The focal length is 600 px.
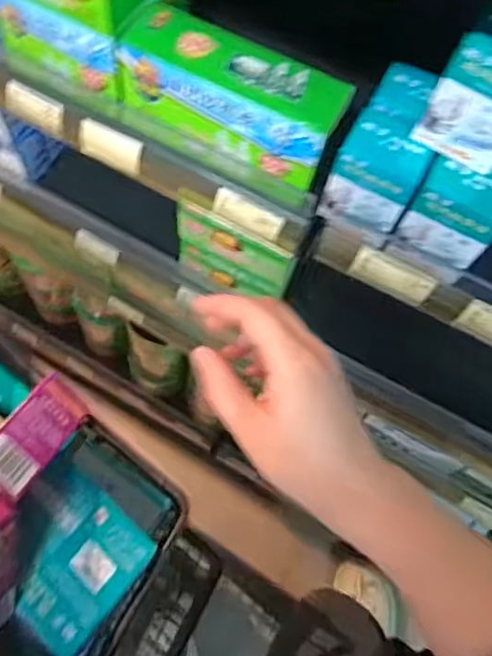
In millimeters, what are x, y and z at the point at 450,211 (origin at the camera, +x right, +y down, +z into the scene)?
(149, -91, 441)

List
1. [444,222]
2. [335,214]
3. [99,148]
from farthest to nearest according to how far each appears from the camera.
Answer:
[99,148], [335,214], [444,222]

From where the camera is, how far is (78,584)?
522 mm

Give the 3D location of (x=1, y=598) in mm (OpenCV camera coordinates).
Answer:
(-185, 194, 486)

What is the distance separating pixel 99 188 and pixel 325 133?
1.595ft

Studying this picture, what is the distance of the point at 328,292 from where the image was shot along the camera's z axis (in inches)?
70.05

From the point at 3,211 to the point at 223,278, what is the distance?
41.0cm

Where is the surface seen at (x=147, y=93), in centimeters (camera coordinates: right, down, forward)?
(-8.5, -20.6, 48.5)

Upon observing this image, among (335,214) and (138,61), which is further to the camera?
(335,214)

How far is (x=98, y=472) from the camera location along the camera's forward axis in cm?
60.1

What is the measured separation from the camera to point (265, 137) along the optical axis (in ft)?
1.528

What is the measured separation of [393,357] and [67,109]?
1.378 m

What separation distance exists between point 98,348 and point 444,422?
0.742 m

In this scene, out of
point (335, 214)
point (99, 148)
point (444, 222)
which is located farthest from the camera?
point (99, 148)

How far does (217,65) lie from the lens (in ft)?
1.475

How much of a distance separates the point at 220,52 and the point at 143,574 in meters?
0.431

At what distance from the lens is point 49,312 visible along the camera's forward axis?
139.4 centimetres

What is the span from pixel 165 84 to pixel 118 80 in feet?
0.187

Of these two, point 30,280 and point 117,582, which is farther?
point 30,280

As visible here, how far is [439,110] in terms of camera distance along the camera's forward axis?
0.404 m

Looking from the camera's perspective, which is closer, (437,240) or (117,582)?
(437,240)

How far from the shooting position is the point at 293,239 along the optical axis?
555mm

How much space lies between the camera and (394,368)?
5.826ft
